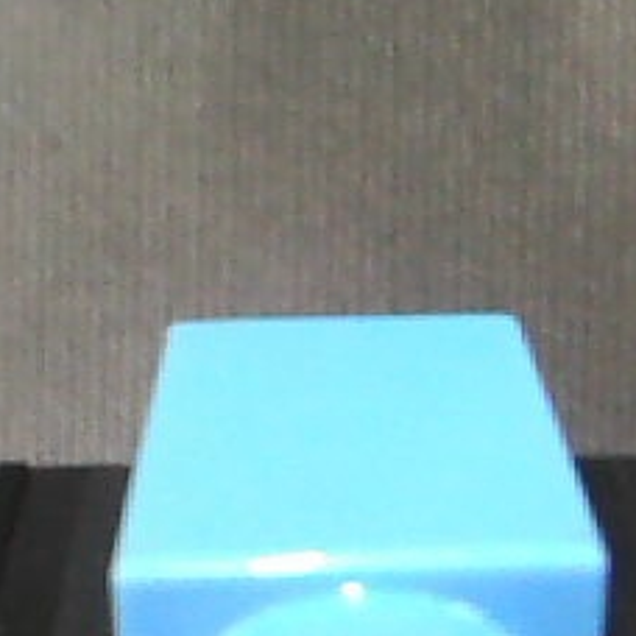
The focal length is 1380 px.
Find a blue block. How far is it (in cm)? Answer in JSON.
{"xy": [364, 564], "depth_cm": 8.1}
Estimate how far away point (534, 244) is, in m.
0.203
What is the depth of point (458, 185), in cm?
20.3
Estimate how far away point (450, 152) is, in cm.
20.3
